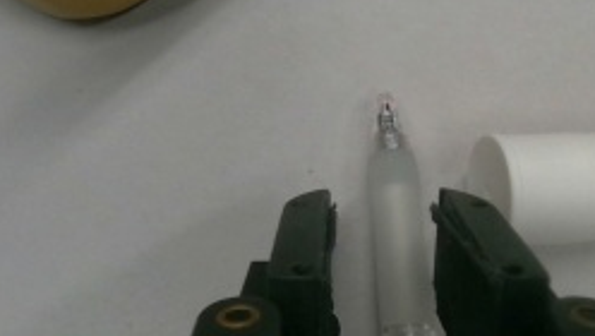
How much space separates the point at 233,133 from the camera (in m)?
0.13

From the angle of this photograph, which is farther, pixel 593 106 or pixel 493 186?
pixel 593 106

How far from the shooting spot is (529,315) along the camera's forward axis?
0.07 metres

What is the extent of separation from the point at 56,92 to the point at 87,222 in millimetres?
35

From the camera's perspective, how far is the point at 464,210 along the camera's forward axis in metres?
0.09

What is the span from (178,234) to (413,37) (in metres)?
0.08

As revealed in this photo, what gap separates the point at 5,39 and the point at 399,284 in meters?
0.12

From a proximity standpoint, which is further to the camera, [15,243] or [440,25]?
[440,25]

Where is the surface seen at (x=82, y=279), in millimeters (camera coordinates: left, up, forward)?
(47, -25, 115)

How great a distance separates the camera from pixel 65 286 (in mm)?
115

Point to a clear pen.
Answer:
[397, 214]

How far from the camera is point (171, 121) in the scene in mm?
130

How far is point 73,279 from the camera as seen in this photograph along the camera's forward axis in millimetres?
115

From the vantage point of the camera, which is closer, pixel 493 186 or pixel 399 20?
pixel 493 186

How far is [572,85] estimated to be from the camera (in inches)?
5.29

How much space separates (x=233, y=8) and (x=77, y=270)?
0.08m

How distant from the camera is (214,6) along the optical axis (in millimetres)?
143

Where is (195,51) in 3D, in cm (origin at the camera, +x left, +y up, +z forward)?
(2.6, 3.0, 13.8)
